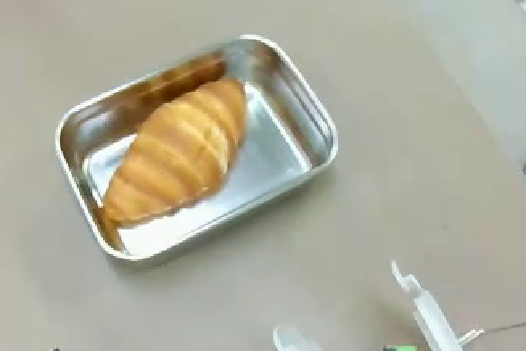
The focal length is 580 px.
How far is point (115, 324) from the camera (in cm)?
41.0
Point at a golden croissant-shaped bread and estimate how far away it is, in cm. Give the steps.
Location: (177, 161)
Endpoints: (109, 186), (244, 122)
Apparent size = √((244 - 109)² + (186 - 122)²) = 149 px
Physical size ≈ 11.3 cm
Depth = focal length × physical size / apparent size = 580 × 11.3 / 149 = 44.0 cm
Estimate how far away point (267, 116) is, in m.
0.47
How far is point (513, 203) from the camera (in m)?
0.43
